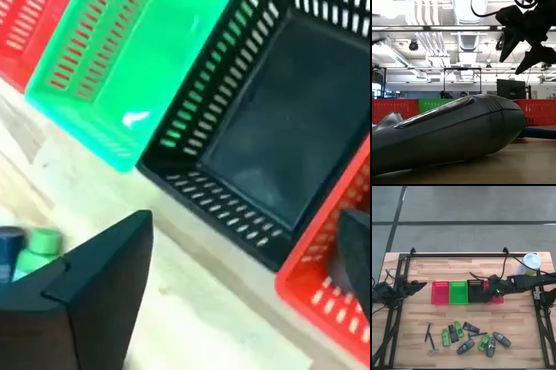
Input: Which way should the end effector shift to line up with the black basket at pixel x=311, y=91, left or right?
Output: right
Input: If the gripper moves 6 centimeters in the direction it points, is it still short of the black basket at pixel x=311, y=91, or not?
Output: yes
